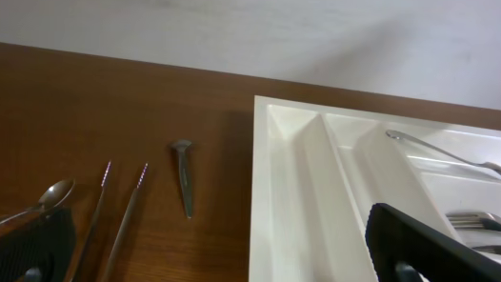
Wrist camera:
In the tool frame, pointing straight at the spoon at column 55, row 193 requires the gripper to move down.
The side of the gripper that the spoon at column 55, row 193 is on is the left.
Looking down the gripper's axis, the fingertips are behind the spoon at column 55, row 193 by 167mm.
